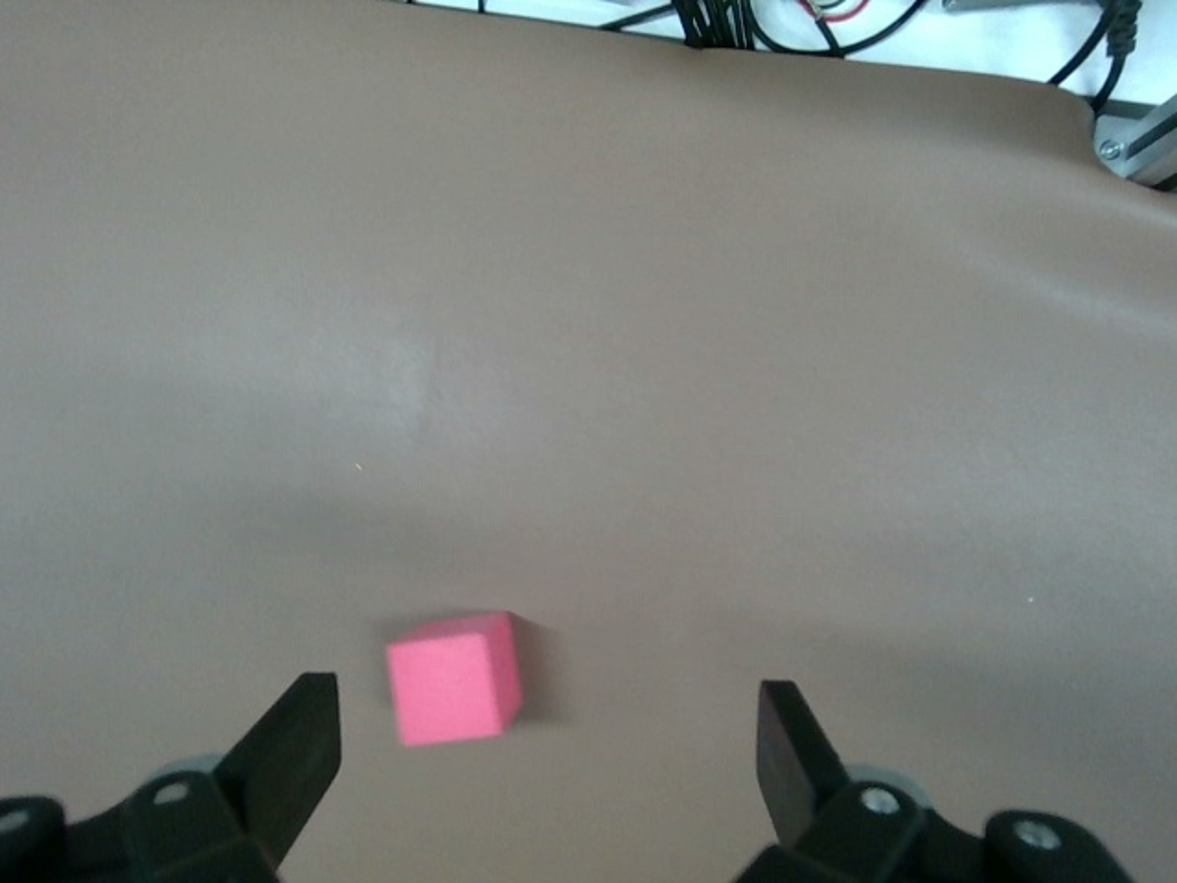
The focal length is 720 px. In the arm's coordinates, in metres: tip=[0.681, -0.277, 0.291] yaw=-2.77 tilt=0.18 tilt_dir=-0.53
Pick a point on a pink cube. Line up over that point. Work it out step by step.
Pink cube: pixel (451, 670)
Where the gripper would land: (632, 570)
Error right in the image ≈ -0.102 m
Error up in the image ≈ -0.050 m
Image right, in the arm's axes = (cos(yaw), sin(yaw)) = (cos(-2.77), sin(-2.77)) = (-0.932, -0.363)
Image up, in the arm's axes = (-sin(yaw), cos(yaw)) = (0.363, -0.932)
Move = error right × image right + error up × image up = -0.102 × (-0.932, -0.363) + (-0.050) × (0.363, -0.932) = (0.077, 0.084) m
Target = tip + move = (0.681, -0.277) + (0.077, 0.084) = (0.758, -0.193) m
Length of the move = √(0.077² + 0.084²) = 0.114 m
Lined up already (within 0.02 m)? 0.114 ≥ 0.02, so no
